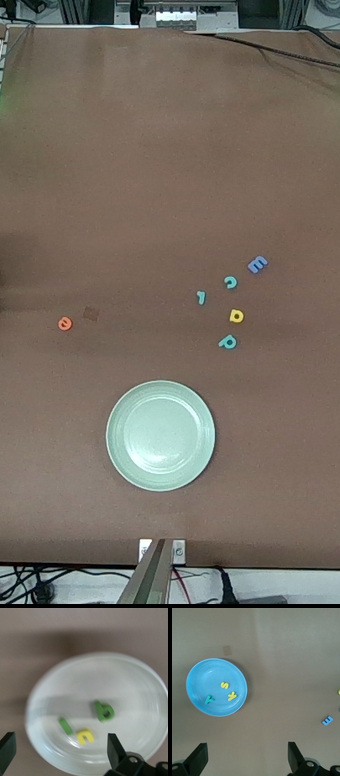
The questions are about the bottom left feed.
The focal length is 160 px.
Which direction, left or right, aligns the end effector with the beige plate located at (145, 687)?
right
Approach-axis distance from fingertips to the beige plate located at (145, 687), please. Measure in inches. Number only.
2.1
